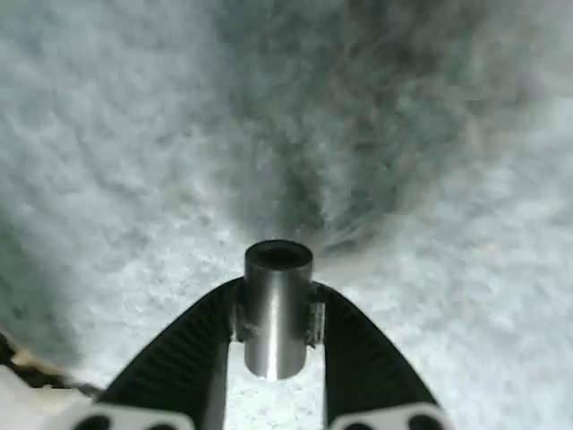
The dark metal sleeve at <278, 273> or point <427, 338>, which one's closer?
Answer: dark metal sleeve at <278, 273>
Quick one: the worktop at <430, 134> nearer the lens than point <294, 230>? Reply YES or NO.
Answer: YES
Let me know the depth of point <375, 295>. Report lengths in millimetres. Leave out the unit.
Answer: 138
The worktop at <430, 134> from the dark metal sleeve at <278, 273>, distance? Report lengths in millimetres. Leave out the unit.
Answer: 55
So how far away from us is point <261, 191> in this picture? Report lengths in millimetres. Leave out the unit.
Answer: 126
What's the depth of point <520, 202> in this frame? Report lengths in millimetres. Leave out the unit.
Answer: 115
